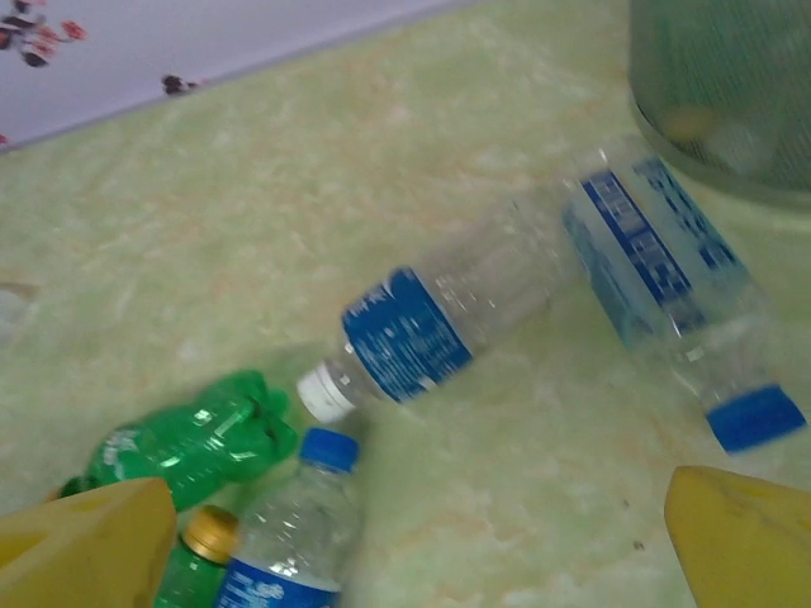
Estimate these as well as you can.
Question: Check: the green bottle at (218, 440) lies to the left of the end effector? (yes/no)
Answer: Yes.

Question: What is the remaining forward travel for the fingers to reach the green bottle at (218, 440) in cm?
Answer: About 13.7 cm along the axis.

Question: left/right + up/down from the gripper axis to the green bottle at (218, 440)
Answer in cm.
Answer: You'd move 10.3 cm to the left and 10.2 cm down.

